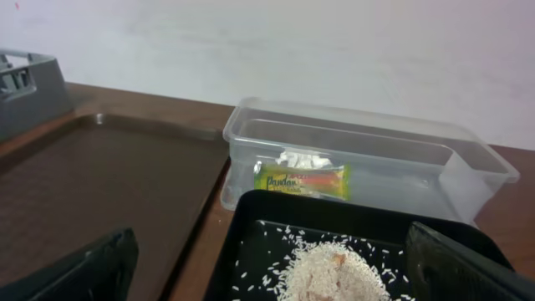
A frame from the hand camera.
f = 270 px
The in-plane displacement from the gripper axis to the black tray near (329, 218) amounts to 0.072 meters to the right and 0.127 meters down.
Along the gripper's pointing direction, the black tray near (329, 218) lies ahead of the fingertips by 0.175 meters.
